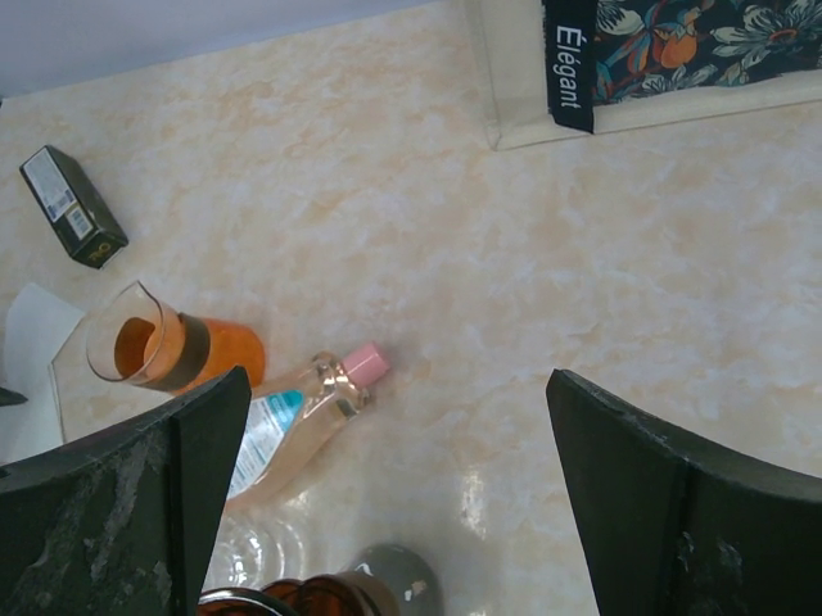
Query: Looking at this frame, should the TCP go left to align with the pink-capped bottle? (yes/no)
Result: Yes.
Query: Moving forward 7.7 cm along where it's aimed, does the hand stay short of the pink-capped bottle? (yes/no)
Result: Yes.
